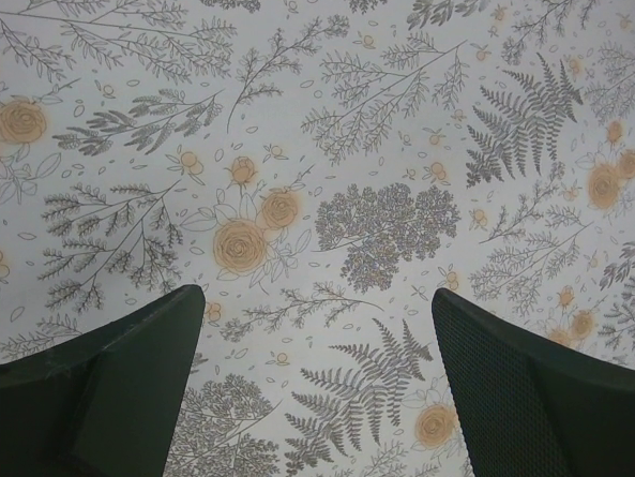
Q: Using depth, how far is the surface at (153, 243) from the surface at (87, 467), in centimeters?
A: 23.1
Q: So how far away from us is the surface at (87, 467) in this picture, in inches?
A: 3.0
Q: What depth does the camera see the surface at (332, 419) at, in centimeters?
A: 34.1
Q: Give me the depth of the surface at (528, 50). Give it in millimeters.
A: 381
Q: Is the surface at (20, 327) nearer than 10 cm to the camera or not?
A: no
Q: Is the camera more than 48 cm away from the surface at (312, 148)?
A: no
